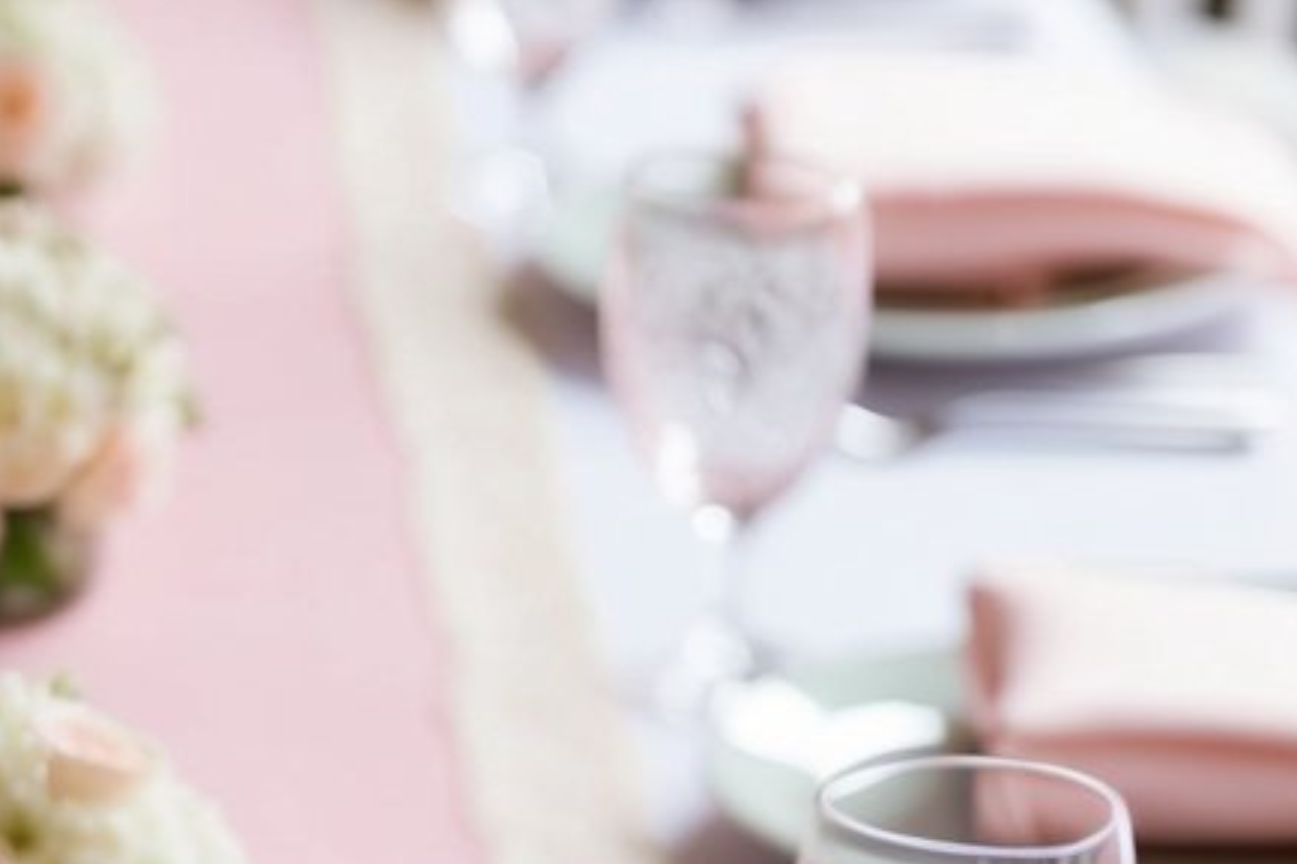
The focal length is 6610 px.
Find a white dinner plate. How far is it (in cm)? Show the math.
Position in the image: (942, 321)
Opposite edges: (542, 240), (1217, 321)
Size in pixels = sqrt((1217 - 542)^2 + (321 - 240)^2) = 680 px
Physical size ≈ 23.5 cm
Distance = focal length * physical size / size in pixels = 6610 * 23.5 / 680 = 228.4 cm
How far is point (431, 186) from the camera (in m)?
2.563
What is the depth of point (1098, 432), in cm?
222.1
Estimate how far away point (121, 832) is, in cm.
166.1
